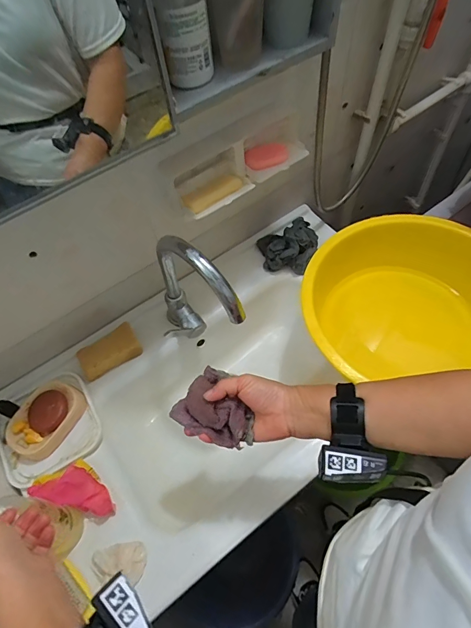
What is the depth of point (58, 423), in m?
0.637
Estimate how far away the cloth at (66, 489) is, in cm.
60.1
